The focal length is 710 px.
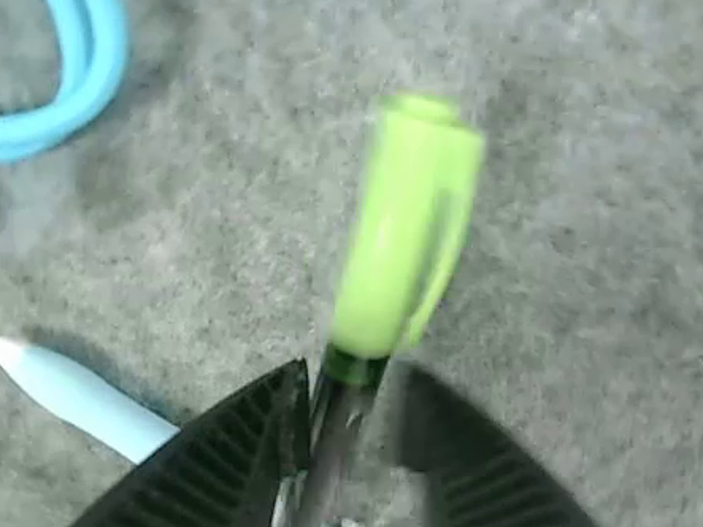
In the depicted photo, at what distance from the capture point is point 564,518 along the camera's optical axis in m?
0.09

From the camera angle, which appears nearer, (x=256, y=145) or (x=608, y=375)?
(x=256, y=145)

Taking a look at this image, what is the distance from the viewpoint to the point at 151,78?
0.14 m

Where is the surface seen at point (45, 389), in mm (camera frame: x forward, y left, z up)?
(154, 65, -27)

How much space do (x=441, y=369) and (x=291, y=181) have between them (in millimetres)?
56

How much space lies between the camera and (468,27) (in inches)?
5.56

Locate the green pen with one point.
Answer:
(402, 232)

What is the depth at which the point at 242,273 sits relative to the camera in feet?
0.51

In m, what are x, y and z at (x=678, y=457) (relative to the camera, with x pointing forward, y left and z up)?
(0.180, -0.083, -0.050)

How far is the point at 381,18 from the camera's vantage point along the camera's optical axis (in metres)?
0.14

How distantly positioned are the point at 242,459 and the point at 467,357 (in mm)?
74

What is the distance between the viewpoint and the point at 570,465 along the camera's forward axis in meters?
0.18

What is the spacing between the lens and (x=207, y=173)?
14.6 centimetres

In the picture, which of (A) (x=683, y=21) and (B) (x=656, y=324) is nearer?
(A) (x=683, y=21)

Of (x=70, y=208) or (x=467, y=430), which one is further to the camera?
(x=70, y=208)

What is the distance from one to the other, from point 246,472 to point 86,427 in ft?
0.23

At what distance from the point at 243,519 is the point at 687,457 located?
0.13 metres

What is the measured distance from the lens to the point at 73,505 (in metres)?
0.17
